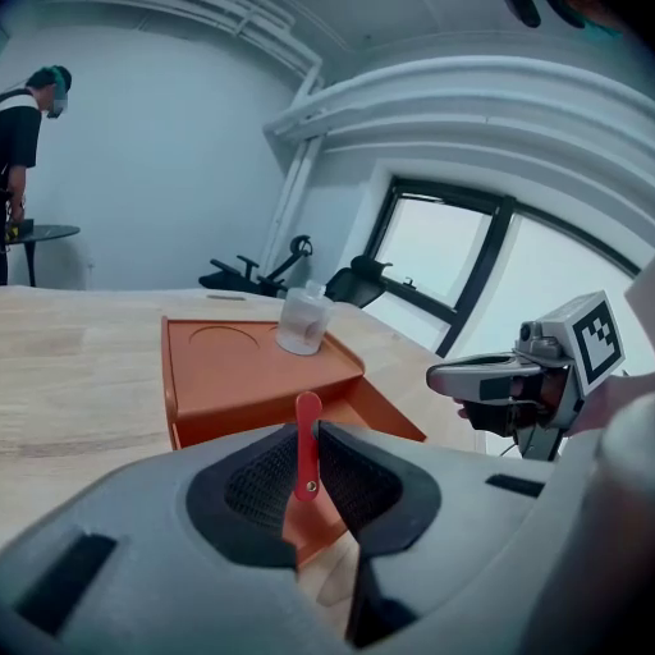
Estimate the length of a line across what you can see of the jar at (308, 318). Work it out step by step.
Physical size ~ 5.8 cm
Edge pixels: (282, 311), (326, 324)
Size in pixels = sqrt((326 - 282)**2 + (324 - 311)**2) = 46 px
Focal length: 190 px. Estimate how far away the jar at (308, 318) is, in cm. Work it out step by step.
Distance = focal length * physical size / size in pixels = 190 * 5.8 / 46 = 24.0 cm
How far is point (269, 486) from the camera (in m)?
0.071
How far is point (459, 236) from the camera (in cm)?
104.2
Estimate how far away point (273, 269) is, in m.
1.827
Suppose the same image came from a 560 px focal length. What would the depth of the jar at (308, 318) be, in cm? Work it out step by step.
Distance = focal length * physical size / size in pixels = 560 * 5.8 / 46 = 70.6 cm
